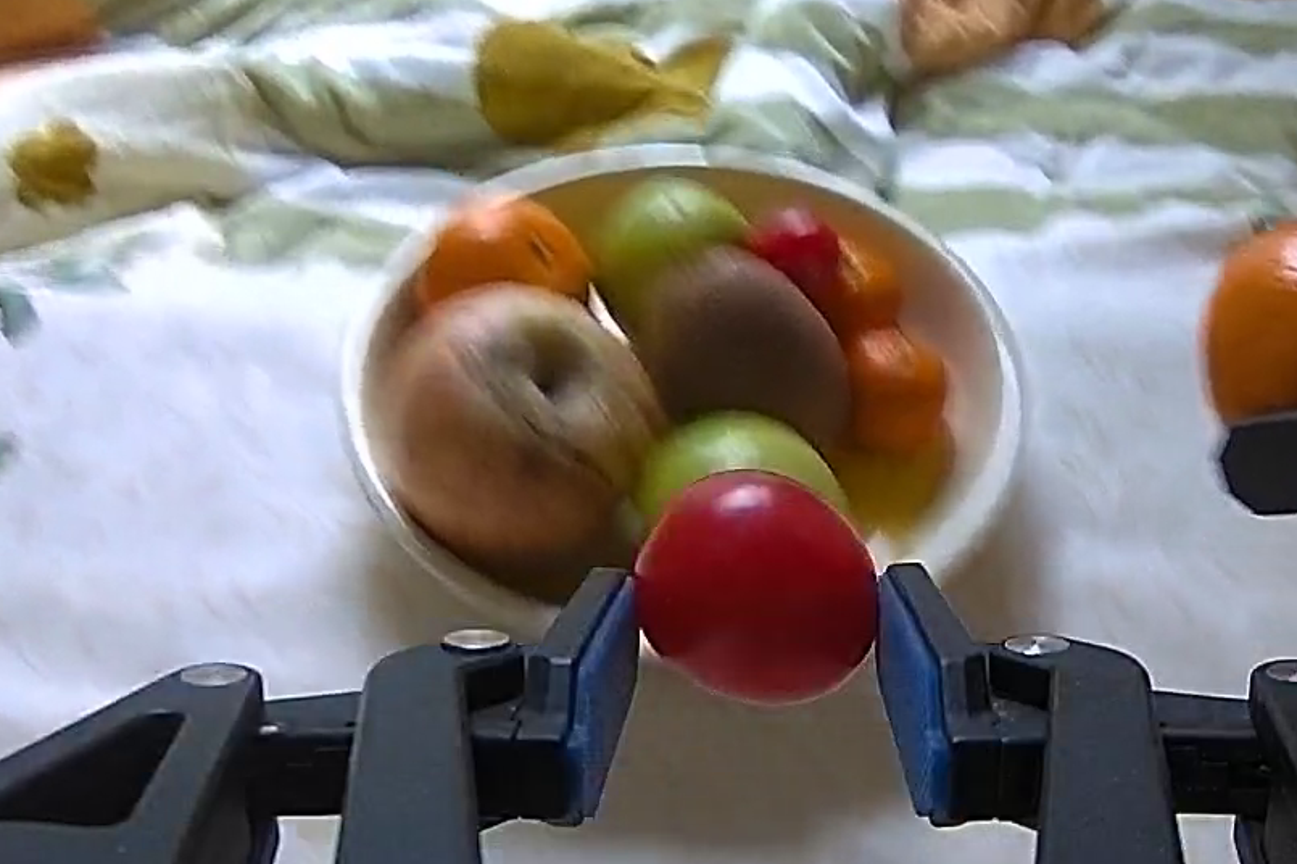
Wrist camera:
The physical width of the small red fruit at (x=756, y=584) comes out to 3.0 centimetres.
In this photo, of the small red fruit at (x=756, y=584) and the white bowl at (x=953, y=308), the one closer to the camera is the small red fruit.
The z-distance from the camera to the green apple at (x=666, y=221) is 36.1 centimetres.
